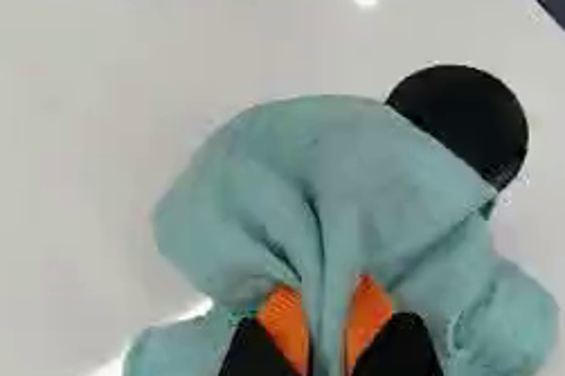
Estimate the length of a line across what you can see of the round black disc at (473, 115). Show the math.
Physical size: about 8.3 cm
Endpoints: (417, 72), (526, 156)
Size in pixels = sqrt((526 - 417)^2 + (156 - 72)^2) = 138 px
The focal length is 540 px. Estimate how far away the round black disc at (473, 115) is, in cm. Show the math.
Depth = focal length * physical size / size in pixels = 540 * 8.3 / 138 = 32.5 cm
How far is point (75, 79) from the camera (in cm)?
36.2
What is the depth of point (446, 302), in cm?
19.2
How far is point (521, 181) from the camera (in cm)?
31.3
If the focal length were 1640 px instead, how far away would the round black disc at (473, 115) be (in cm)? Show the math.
Depth = focal length * physical size / size in pixels = 1640 * 8.3 / 138 = 98.6 cm
